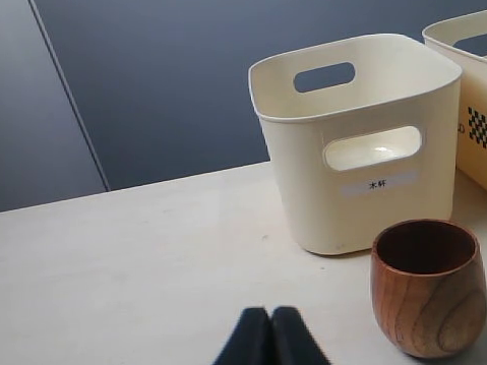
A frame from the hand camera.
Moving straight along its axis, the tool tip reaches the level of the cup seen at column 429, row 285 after 18 centimetres.
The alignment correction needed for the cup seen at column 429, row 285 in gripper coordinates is 10 centimetres right and 8 centimetres down.
